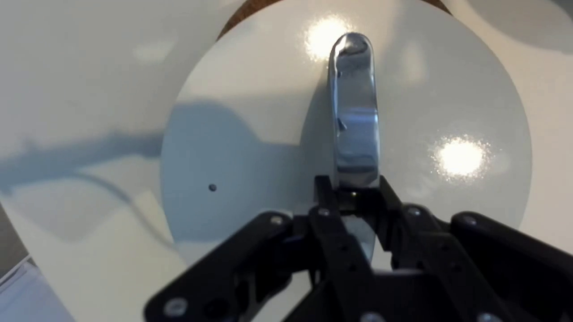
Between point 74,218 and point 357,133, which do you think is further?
point 74,218

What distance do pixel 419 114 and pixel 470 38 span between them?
0.149ft

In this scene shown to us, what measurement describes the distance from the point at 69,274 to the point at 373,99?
0.941 feet

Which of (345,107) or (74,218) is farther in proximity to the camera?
(74,218)

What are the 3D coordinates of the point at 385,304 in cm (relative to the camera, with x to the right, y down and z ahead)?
(2.2, 3.3, 7.5)

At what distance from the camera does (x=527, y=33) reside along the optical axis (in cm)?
21.6

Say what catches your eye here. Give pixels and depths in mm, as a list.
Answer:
- metal handle (356, 120): 157 mm

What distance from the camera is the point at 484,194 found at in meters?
0.189

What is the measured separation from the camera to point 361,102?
15.8 cm

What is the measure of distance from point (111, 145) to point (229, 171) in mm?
115

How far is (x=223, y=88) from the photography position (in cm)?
17.3

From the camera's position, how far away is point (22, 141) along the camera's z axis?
242 millimetres

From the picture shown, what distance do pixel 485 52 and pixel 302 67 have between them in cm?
9.6

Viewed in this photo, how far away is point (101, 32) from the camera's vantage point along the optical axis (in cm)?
21.6

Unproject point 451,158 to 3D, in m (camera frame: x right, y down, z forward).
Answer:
(0.091, -0.002, 0.184)

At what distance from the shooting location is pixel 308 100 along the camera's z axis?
175 millimetres

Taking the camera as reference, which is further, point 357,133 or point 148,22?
point 148,22

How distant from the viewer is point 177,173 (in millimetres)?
180
